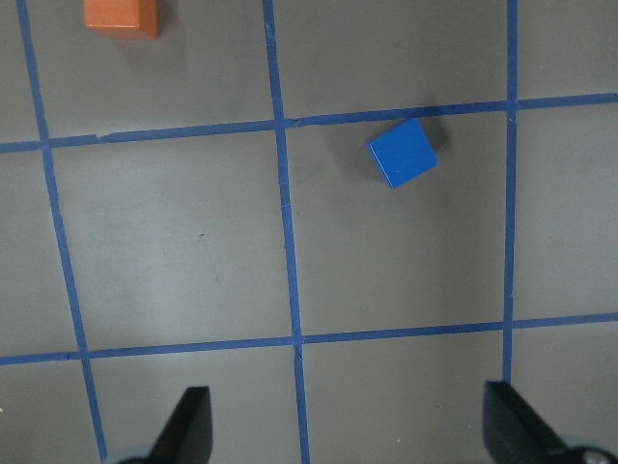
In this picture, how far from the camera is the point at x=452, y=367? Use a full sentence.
From where the picture was taken, the point at x=452, y=367 is about 518 millimetres away.
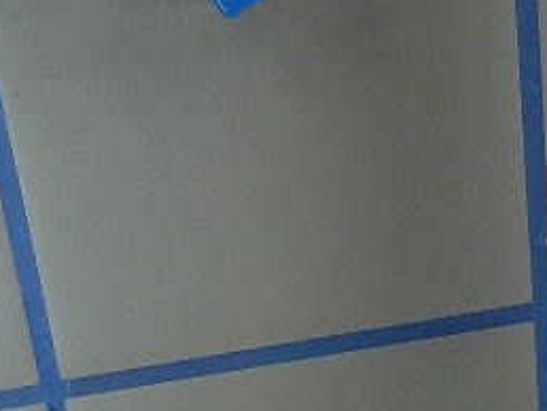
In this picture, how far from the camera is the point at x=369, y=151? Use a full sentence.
From where the picture was taken, the point at x=369, y=151 is about 452 millimetres away.
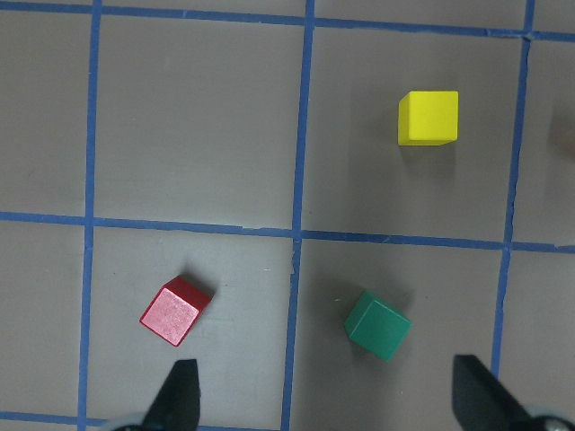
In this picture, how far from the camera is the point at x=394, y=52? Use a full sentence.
From where the picture was taken, the point at x=394, y=52 is about 465 millimetres away.
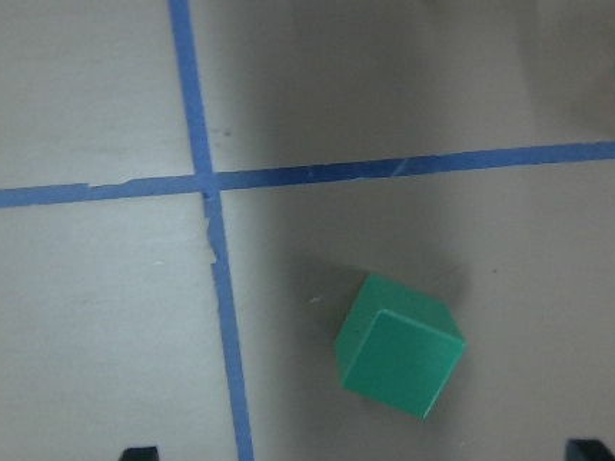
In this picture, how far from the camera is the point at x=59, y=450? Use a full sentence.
From where the picture was taken, the point at x=59, y=450 is about 406 millimetres away.
